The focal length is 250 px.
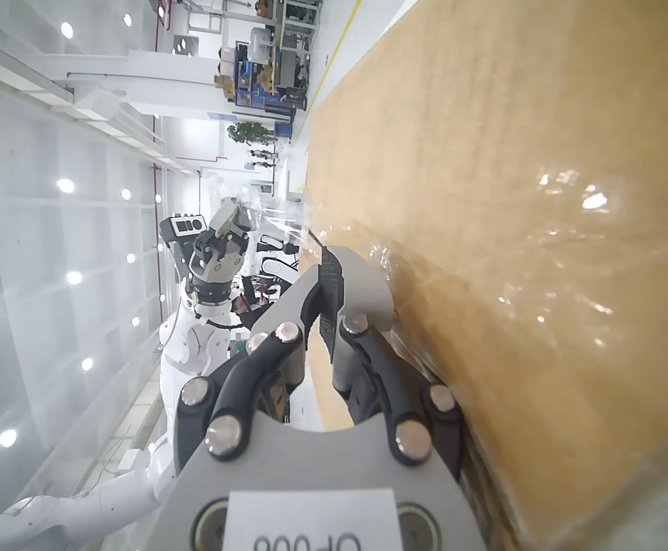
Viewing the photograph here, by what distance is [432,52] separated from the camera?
85mm

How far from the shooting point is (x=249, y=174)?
7134 millimetres

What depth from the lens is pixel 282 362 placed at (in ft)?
0.258

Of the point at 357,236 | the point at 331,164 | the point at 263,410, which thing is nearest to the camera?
the point at 263,410

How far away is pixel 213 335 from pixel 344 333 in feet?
1.227

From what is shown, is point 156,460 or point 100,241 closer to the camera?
point 156,460

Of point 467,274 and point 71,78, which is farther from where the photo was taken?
point 71,78

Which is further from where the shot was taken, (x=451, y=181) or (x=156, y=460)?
(x=156, y=460)

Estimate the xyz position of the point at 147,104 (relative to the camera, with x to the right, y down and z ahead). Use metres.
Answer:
(-3.650, -3.326, 4.862)

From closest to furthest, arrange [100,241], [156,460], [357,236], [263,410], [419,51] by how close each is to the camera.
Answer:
[263,410] < [419,51] < [357,236] < [156,460] < [100,241]

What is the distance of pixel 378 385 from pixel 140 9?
785.2 centimetres

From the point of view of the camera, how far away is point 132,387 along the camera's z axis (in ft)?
18.570

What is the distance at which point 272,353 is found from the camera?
3.08 inches

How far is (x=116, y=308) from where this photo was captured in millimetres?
5399

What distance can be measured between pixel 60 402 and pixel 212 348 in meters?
5.932

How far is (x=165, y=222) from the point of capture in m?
0.380

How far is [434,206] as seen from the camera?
0.295 feet

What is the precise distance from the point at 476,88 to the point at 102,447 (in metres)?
7.340

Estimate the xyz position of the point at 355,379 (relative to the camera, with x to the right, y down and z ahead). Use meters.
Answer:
(0.010, 0.039, 0.086)

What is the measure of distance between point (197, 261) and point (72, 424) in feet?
20.739

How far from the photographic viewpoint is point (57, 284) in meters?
4.049

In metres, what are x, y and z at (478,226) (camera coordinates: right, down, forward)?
(0.045, -0.012, 0.072)

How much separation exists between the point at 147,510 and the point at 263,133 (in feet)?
22.854
